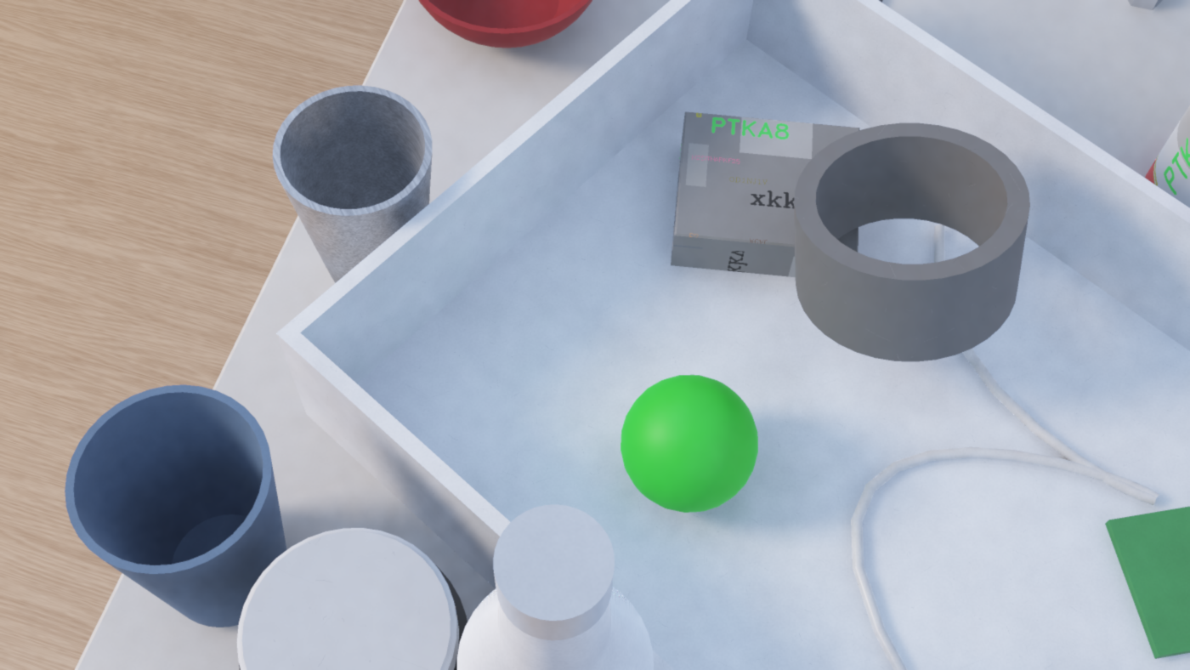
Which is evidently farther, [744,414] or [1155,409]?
[1155,409]

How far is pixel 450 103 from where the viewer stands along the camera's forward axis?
0.702m

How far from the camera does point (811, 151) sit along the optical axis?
25.78 inches

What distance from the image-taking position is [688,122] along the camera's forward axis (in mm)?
661

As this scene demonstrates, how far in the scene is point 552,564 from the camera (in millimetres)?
349

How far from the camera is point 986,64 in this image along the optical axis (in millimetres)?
720

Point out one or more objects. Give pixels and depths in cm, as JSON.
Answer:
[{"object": "ball", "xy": [689, 443], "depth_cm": 55.5}, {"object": "cup", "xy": [354, 170], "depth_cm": 63.6}]

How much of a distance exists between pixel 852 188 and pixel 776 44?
125 millimetres

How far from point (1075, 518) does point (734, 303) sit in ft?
0.571

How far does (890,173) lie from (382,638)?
30.2 cm

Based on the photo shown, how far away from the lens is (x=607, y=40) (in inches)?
28.45

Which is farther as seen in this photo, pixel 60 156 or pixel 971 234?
pixel 60 156

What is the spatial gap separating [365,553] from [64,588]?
0.868m

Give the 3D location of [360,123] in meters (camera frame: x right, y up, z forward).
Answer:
(-0.102, 0.092, 0.613)

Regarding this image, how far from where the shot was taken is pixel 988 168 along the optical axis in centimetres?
58.3

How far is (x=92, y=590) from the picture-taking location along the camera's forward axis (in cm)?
123.6

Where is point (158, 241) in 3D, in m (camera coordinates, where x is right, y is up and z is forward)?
(-0.434, 0.093, 1.405)
